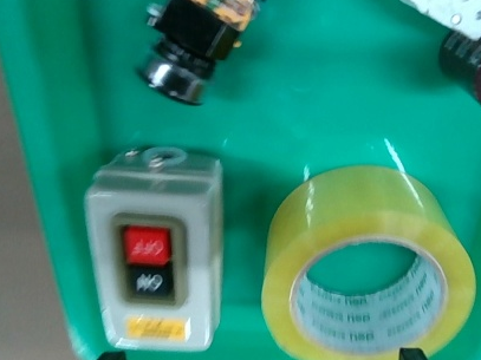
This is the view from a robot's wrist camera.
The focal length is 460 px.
Prompt: Does the green tray near (333, 83) need to move down or up in the image so that it reaches the tape?
Response: Down

Prompt: For the gripper to line itself up with the tape, does it need to move left or right?
Response: Right

Prompt: For avoiding the green tray near (333, 83), which lateral direction is correct for the gripper?
Response: Left

